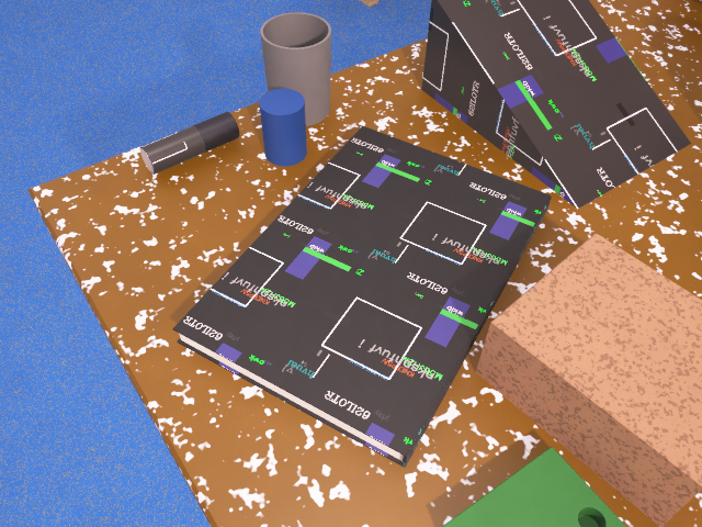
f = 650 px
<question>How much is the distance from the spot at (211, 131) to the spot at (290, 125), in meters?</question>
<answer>0.06</answer>
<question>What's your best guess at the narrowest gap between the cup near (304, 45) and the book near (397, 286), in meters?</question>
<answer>0.04</answer>
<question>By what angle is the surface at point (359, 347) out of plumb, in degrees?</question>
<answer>90</answer>
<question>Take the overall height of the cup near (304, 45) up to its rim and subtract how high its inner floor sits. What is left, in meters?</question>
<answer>0.07</answer>
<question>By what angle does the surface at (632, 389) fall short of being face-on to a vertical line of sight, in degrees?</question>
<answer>0</answer>
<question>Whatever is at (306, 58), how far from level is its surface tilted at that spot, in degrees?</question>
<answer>89</answer>
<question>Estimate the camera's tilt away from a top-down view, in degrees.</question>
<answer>41</answer>
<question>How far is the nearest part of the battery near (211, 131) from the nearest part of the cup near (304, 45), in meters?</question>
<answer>0.03</answer>
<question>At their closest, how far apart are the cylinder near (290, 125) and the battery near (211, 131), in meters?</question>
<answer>0.02</answer>
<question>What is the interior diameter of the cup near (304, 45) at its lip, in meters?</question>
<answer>0.05</answer>
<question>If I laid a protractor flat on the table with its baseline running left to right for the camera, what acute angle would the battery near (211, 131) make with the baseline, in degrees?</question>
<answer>37</answer>
